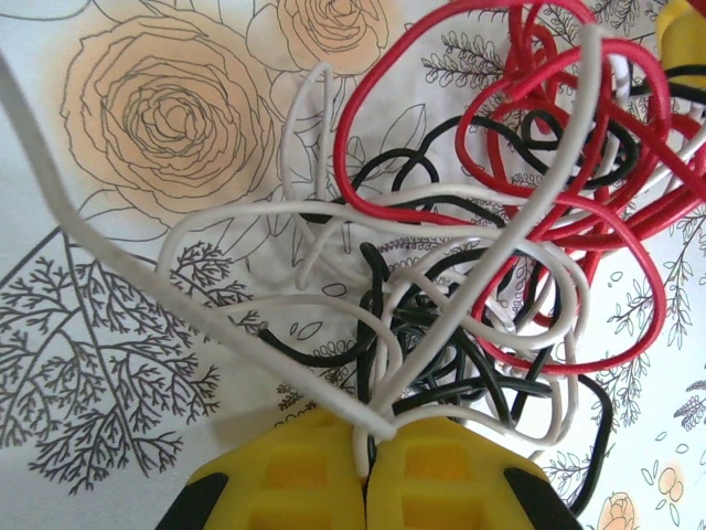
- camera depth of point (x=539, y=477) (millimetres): 61
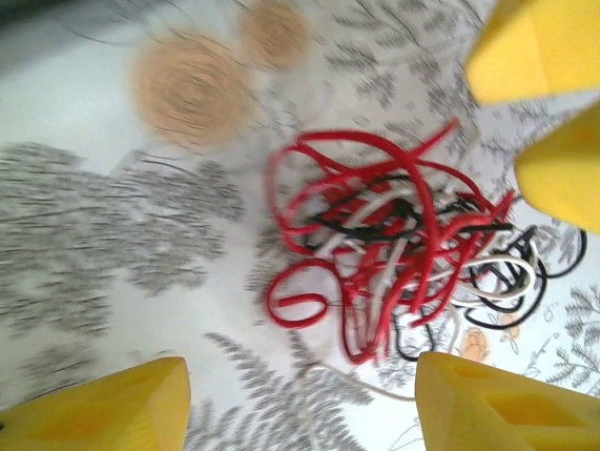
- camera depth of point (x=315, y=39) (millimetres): 166
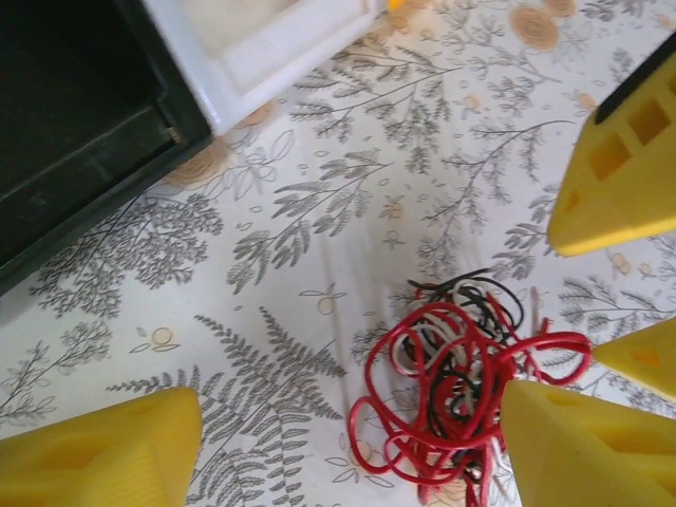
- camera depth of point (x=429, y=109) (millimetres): 247
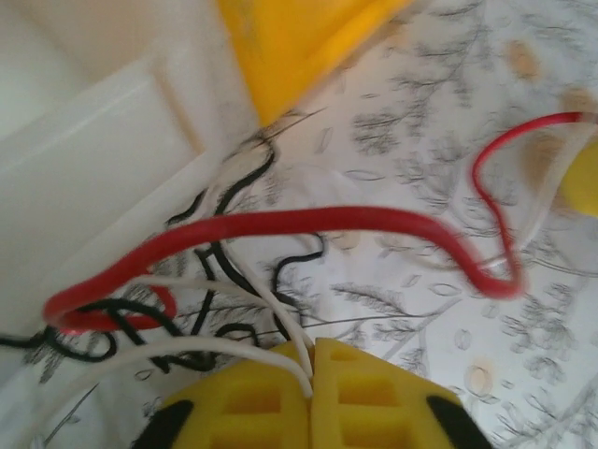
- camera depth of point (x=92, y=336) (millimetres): 90
